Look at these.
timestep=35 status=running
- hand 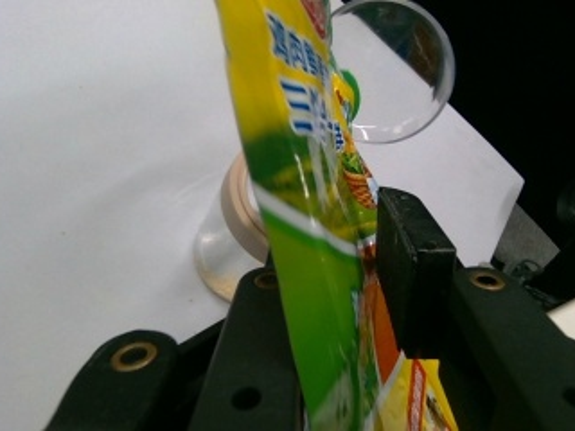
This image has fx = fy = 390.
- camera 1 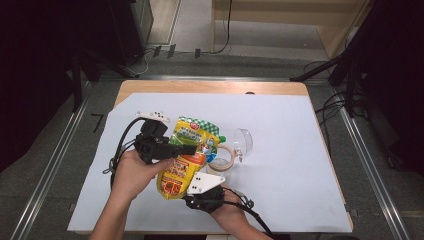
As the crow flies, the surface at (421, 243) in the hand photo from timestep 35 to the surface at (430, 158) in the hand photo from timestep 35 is three hundred eighty-four millimetres.
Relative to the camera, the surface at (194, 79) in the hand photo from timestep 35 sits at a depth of three hundred forty-eight millimetres.
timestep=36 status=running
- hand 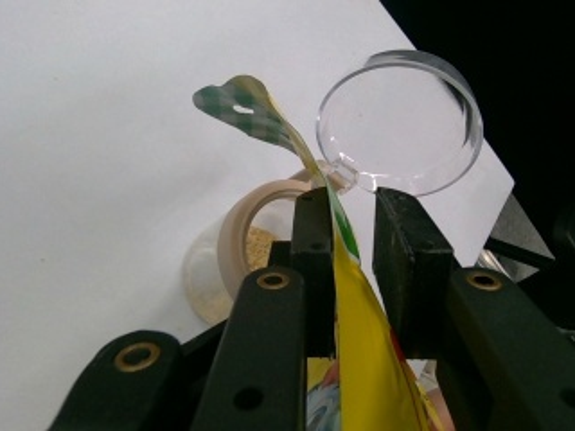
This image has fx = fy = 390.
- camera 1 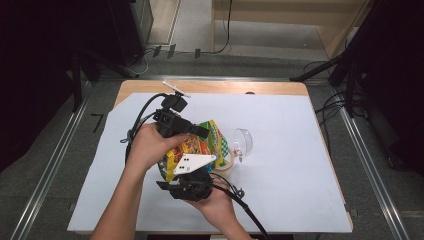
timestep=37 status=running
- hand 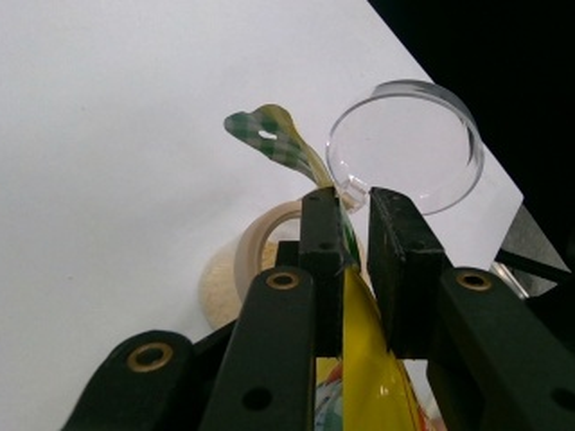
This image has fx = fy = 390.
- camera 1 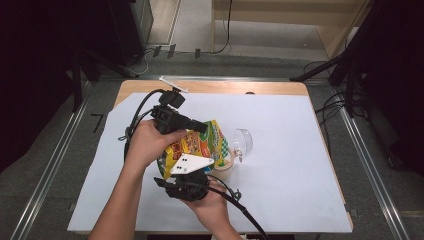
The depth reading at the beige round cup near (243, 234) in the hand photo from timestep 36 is one hundred ninety-four millimetres.
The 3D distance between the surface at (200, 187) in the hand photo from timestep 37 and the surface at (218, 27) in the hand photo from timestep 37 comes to one hundred fifty-nine millimetres.
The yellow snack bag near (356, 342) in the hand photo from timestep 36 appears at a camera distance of eighty-two millimetres.
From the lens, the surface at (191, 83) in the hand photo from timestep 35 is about three hundred forty-five millimetres away.
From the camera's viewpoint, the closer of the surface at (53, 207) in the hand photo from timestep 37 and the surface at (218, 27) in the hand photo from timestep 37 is the surface at (53, 207) in the hand photo from timestep 37.
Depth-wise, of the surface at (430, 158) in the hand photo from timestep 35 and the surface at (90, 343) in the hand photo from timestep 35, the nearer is the surface at (90, 343) in the hand photo from timestep 35.
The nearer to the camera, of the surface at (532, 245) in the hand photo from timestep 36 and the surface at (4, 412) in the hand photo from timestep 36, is the surface at (4, 412) in the hand photo from timestep 36.
